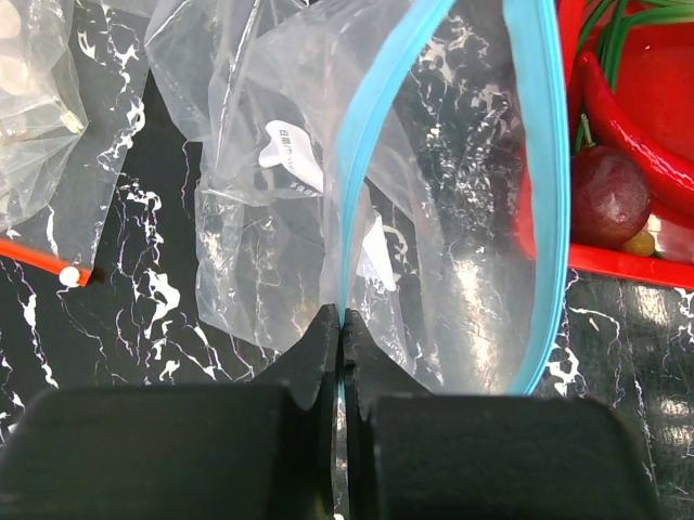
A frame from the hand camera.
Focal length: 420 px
[INFO] pixel [431, 243] distance from lens (metres): 0.32
[INFO] pixel [574, 220] z distance from camera (metres): 0.26
[INFO] pixel [113, 133] distance from lens (metres): 0.35
[INFO] distance from pixel [650, 315] to pixel [588, 169] (metres): 0.13
